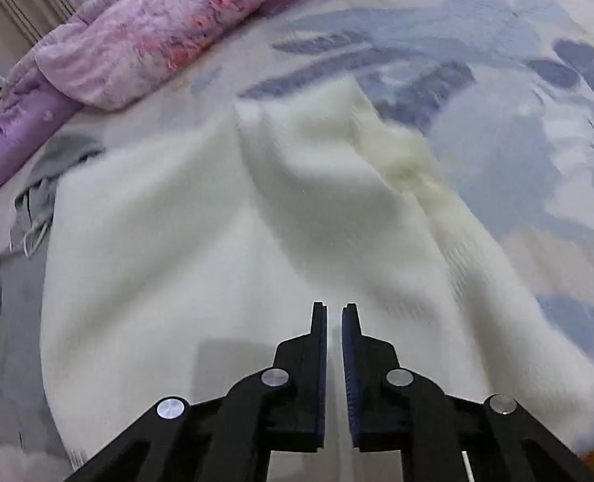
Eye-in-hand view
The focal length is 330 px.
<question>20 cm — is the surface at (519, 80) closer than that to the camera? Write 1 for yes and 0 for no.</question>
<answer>0</answer>
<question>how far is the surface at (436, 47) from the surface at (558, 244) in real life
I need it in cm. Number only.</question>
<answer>31.8</answer>
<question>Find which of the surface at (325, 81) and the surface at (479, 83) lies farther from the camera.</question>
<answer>surface at (325, 81)</answer>
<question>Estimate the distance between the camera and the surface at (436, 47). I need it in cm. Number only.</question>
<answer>38.3</answer>
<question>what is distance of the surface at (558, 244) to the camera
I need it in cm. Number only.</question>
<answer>23.1</answer>
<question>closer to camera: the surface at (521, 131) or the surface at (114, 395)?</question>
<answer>surface at (114, 395)</answer>
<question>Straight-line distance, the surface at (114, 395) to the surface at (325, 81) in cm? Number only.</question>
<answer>43.1</answer>
